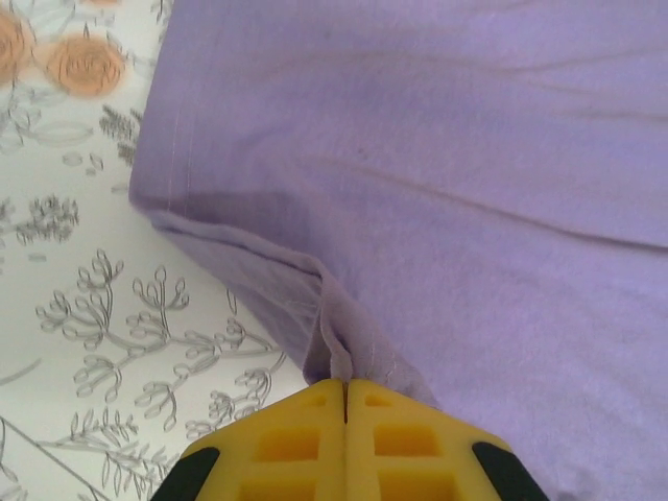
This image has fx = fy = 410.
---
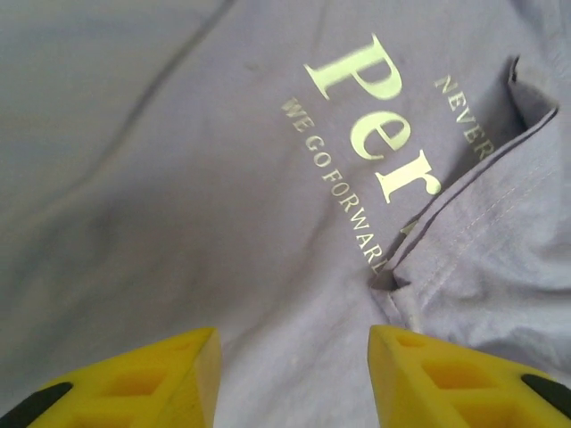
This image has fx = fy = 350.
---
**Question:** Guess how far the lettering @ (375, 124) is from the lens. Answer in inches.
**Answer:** The depth is 7.3 in.

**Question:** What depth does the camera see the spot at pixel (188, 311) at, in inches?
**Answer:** I'd say 6.2 in.

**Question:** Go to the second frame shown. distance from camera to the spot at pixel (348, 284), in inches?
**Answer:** Maybe 6.6 in.

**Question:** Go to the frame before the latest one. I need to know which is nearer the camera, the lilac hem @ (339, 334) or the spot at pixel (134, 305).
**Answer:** The lilac hem @ (339, 334) is nearer.

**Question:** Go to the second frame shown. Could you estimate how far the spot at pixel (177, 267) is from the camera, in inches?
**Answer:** Roughly 6.4 in.

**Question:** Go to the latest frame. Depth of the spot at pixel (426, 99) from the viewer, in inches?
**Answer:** The depth is 7.5 in.

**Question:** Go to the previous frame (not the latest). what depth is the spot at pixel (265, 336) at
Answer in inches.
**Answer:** Maybe 6.4 in.

